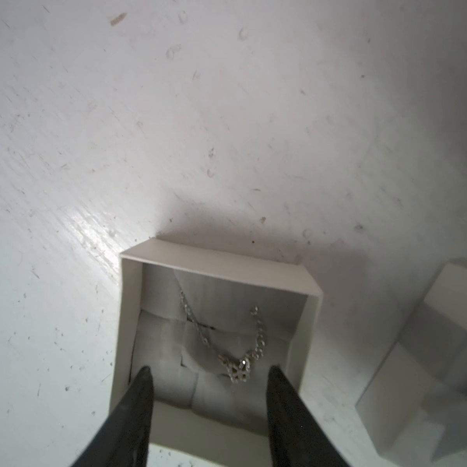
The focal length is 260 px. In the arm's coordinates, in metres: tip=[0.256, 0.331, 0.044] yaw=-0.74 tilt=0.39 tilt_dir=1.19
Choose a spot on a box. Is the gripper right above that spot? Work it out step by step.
Box: at (459, 388)
Going straight down, the gripper lands at: (218, 344)
Offset right in the image ≈ 0.086 m
Offset up in the image ≈ 0.000 m
Image right, in the arm's axes = (cos(yaw), sin(yaw)) = (cos(-0.74), sin(-0.74)) = (0.738, -0.674)
Image up, in the arm's axes = (-sin(yaw), cos(yaw)) = (0.674, 0.738)
Move = offset right × image right + offset up × image up = 0.086 × (0.738, -0.674) + 0.000 × (0.674, 0.738) = (0.063, -0.058) m
New position = tip + move = (0.256, 0.331) + (0.063, -0.058) = (0.319, 0.273) m
Length of the move = √(0.063² + (-0.058)²) = 0.086 m
Lined up (within 0.02 m)? 0.086 ≥ 0.02, so no
